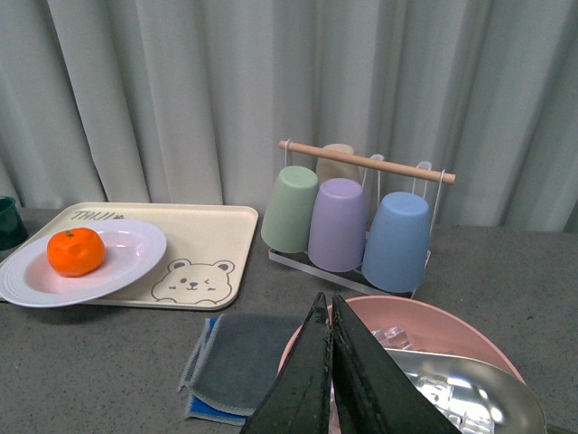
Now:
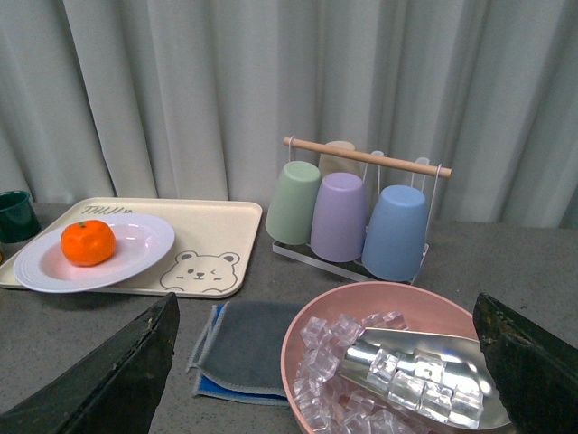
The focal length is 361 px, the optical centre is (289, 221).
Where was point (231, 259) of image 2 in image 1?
[226, 267]
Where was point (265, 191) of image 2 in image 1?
[261, 194]
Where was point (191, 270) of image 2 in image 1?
[183, 280]
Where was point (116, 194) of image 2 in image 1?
[106, 199]
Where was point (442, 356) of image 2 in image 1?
[449, 379]
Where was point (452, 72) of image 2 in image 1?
[454, 72]
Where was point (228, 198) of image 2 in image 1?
[223, 202]
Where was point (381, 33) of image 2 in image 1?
[381, 31]
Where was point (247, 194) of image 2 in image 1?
[243, 198]
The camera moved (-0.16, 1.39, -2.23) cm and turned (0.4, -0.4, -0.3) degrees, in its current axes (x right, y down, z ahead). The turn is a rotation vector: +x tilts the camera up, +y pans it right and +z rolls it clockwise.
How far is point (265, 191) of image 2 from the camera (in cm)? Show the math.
In image 1: (261, 194)
Lens distortion: small
With the camera's turn undone = (261, 194) rotated by (-0.4, 0.4, 0.3) degrees = (264, 196)
Disparity in y = 196 - 191 = 5 px, too small to triangulate
Estimated depth ~ 71.2 cm
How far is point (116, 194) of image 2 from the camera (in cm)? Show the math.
In image 1: (106, 199)
Lens distortion: small
With the camera's turn undone = (106, 199) rotated by (-0.4, 0.4, 0.3) degrees = (109, 201)
Disparity in x = 109 - 116 = -7 px, too small to triangulate
Estimated depth ~ 74.7 cm
